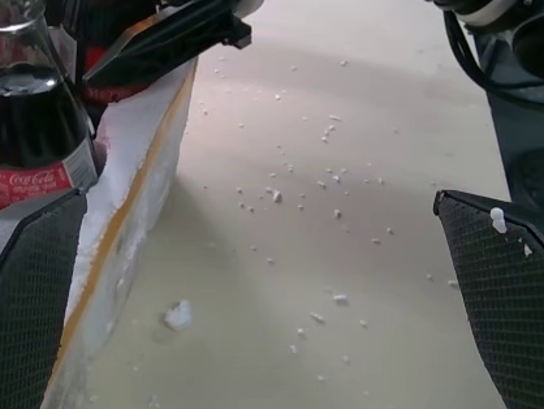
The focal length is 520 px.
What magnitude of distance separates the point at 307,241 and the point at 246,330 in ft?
0.25

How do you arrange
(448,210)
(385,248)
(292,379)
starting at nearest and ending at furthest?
(448,210)
(292,379)
(385,248)

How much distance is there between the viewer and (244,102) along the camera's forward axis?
1.339ft

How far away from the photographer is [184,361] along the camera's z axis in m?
0.26

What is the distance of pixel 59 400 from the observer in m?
0.21

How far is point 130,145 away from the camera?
0.727ft

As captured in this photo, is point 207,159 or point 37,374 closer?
point 37,374

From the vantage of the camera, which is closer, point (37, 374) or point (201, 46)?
point (37, 374)

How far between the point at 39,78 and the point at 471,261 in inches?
5.89

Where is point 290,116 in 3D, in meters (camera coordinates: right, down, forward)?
(0.014, -0.070, 0.409)

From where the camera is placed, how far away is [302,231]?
0.33 m

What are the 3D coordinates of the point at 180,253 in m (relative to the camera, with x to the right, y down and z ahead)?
(-0.055, 0.029, 0.302)

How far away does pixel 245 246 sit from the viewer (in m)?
0.32

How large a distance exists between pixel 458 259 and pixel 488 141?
37.3 cm

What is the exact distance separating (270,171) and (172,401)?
172 mm

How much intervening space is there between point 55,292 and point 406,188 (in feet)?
1.07

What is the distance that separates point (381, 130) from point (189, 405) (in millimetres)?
264

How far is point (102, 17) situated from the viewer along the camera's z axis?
0.22 metres

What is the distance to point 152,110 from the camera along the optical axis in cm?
23.6

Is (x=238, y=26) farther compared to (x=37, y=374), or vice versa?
(x=238, y=26)

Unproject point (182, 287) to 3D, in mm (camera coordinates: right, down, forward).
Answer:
(-50, 46, 287)

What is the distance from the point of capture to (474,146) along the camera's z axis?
1.410 ft

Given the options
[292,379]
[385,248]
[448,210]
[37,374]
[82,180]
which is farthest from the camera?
[385,248]
